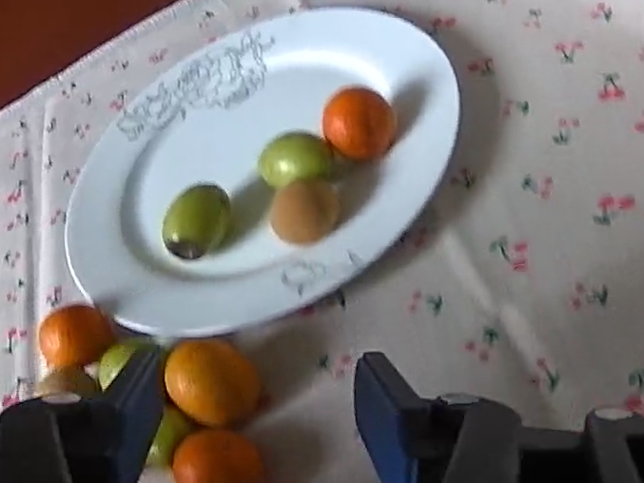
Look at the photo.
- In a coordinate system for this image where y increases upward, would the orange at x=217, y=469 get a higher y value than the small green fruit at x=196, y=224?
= no
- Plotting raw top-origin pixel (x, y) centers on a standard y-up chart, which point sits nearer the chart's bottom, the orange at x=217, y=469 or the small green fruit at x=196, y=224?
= the small green fruit
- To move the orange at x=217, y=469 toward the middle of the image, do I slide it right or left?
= right
